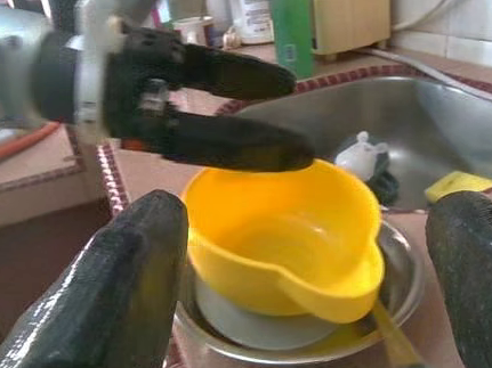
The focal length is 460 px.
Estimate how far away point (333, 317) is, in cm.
19.8
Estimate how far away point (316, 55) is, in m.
0.816
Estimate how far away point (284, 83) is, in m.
0.301
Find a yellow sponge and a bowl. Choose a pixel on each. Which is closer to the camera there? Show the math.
Yellow sponge: pixel (457, 180), depth ≈ 64.1 cm
Bowl: pixel (282, 242), depth ≈ 28.7 cm
Comparison: 28.7 < 64.1
Closer: bowl
